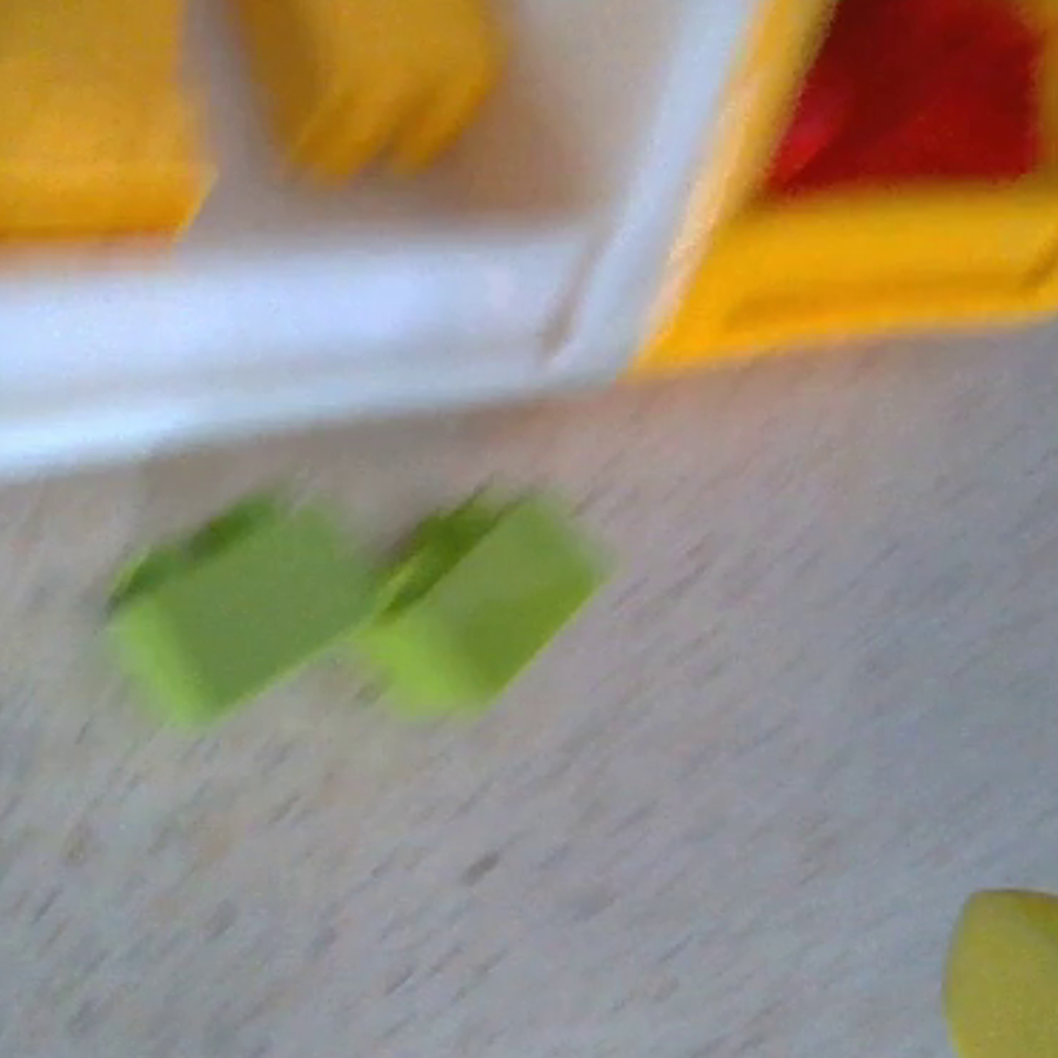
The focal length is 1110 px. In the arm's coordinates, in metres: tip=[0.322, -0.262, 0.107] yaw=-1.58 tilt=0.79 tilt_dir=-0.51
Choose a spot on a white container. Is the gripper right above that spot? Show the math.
White container: pixel (503, 275)
Going straight down, the gripper lands at: (182, 861)
Error right in the picture ≈ 0.033 m
Error up in the picture ≈ 0.085 m
Picture right, in the arm's axes = (cos(yaw), sin(yaw)) = (cos(-1.58), sin(-1.58)) = (-0.009, -1.000)
Picture up, in the arm's axes = (-sin(yaw), cos(yaw)) = (1.000, -0.009)
Move = error right × picture right + error up × picture up = 0.033 × (-0.009, -1.000) + 0.085 × (1.000, -0.009) = (0.085, -0.034) m
Target = tip + move = (0.322, -0.262) + (0.085, -0.034) = (0.407, -0.296) m
Distance to move = √(0.085² + (-0.034)²) = 0.092 m
Lined up (within 0.02 m)? 0.092 ≥ 0.02, so no
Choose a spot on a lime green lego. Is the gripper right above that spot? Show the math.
Lime green lego: pixel (489, 583)
Going straight down, the gripper lands at: (182, 861)
Error right in the picture ≈ 0.038 m
Error up in the picture ≈ 0.041 m
Picture right, in the arm's axes = (cos(yaw), sin(yaw)) = (cos(-1.58), sin(-1.58)) = (-0.009, -1.000)
Picture up, in the arm's axes = (-sin(yaw), cos(yaw)) = (1.000, -0.009)
Move = error right × picture right + error up × picture up = 0.038 × (-0.009, -1.000) + 0.041 × (1.000, -0.009) = (0.041, -0.038) m
Target = tip + move = (0.322, -0.262) + (0.041, -0.038) = (0.363, -0.300) m
Distance to move = √(0.041² + (-0.038)²) = 0.056 m
Lined up (within 0.02 m)? 0.056 ≥ 0.02, so no
